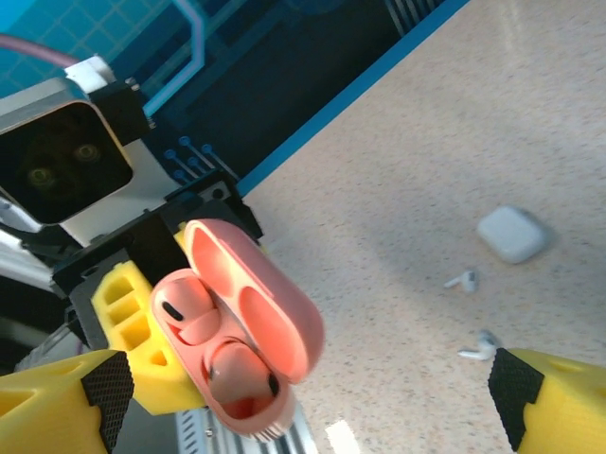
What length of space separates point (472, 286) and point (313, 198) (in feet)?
0.947

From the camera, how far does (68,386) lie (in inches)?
2.78

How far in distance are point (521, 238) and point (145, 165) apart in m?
0.325

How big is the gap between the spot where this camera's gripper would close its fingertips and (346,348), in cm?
32.5

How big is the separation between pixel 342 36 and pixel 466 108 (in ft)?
0.998

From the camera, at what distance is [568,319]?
30.2 centimetres

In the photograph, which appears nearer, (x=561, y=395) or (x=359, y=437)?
(x=561, y=395)

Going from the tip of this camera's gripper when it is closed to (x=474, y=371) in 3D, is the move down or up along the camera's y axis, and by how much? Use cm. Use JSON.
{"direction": "down", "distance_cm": 8.7}

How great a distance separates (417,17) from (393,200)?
17.74 inches

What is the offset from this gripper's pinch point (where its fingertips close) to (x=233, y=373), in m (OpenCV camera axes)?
(-0.020, 0.002, 0.002)

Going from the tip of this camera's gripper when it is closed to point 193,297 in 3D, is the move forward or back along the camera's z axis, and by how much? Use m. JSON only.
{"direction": "forward", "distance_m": 0.020}

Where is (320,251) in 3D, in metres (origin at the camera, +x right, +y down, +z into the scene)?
(0.022, 0.028, 0.507)

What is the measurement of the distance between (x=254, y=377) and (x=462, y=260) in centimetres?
33.8

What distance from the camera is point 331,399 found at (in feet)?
1.240

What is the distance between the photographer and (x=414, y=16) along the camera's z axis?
0.709 meters

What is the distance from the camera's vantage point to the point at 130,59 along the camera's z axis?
58.6 cm

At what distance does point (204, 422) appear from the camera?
452 mm

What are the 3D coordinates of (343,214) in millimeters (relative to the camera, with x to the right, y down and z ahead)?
(55, -23, 523)

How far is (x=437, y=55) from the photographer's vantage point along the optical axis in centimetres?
60.9

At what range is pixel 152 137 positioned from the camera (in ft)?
2.176

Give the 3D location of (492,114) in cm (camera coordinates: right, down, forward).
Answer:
(24.0, -14.8, 46.9)

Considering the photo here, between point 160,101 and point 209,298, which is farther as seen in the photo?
point 160,101

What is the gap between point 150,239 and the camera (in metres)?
0.171

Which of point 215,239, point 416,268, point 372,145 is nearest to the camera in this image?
point 215,239

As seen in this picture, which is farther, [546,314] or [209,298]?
[546,314]

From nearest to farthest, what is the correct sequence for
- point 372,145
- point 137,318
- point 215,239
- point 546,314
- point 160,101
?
point 215,239
point 137,318
point 546,314
point 372,145
point 160,101

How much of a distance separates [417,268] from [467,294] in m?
0.063
